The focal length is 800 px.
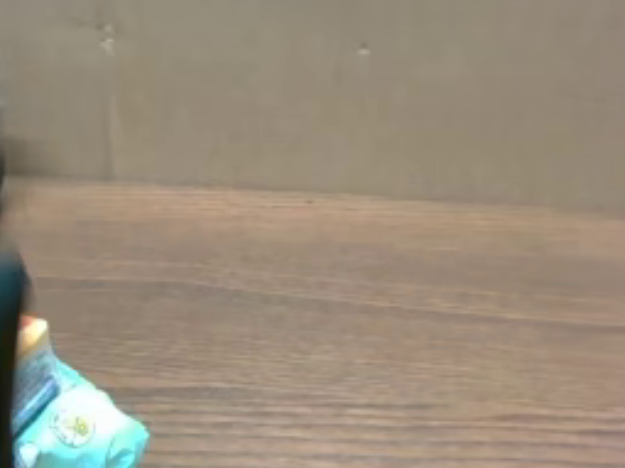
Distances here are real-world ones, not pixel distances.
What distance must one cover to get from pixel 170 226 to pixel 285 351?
169mm

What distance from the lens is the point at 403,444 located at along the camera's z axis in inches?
14.89

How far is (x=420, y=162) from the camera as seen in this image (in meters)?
0.621

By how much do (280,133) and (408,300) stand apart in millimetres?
187

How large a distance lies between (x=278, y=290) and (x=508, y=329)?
0.450 feet

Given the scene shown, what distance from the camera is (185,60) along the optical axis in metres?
0.590

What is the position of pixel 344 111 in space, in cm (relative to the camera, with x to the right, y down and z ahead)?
(2.2, -9.2, 60.5)

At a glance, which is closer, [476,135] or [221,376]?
[221,376]

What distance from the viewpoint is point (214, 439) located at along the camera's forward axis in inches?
14.59

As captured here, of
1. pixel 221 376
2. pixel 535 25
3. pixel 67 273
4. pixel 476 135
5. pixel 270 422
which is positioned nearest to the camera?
pixel 270 422

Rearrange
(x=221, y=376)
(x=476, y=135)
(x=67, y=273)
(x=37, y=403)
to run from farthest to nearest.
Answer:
(x=476, y=135) > (x=67, y=273) > (x=221, y=376) > (x=37, y=403)

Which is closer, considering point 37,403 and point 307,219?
point 37,403

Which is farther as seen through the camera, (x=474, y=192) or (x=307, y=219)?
(x=474, y=192)

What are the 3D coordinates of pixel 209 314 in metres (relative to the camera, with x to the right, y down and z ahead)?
(-0.062, 0.047, 0.465)

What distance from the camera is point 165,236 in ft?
1.811

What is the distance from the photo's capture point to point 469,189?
630 mm

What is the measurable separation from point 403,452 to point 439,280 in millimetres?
166

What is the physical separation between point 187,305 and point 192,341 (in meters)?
0.039

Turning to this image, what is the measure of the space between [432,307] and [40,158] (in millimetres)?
342

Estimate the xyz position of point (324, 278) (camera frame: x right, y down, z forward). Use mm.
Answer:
(6, 28, 513)

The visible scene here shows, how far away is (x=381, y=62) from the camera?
0.587m

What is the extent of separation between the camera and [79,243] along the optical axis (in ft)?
1.748

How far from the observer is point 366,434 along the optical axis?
0.383m
